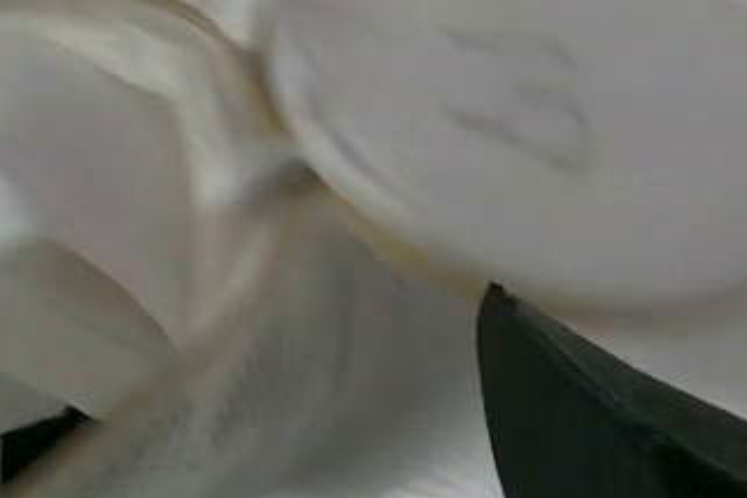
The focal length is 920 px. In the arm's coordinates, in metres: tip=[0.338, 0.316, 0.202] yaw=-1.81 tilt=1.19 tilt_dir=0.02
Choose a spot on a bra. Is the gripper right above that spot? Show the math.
Bra: pixel (45, 194)
Going straight down, the gripper lands at: (561, 370)
Offset right in the picture ≈ -0.068 m
Offset up in the picture ≈ 0.034 m
Picture right, in the arm's axes = (cos(yaw), sin(yaw)) = (cos(-1.81), sin(-1.81)) = (-0.237, -0.972)
Picture up, in the arm's axes = (-sin(yaw), cos(yaw)) = (0.972, -0.237)
Move = offset right * picture right + offset up * picture up = -0.068 * (-0.237, -0.972) + 0.034 * (0.972, -0.237) = (0.049, 0.058) m
New position = tip + move = (0.338, 0.316) + (0.049, 0.058) = (0.387, 0.374) m
Distance to move = sqrt(0.049^2 + 0.058^2) = 0.076 m
Lined up (within 0.02 m)? 0.076 >= 0.02, so no
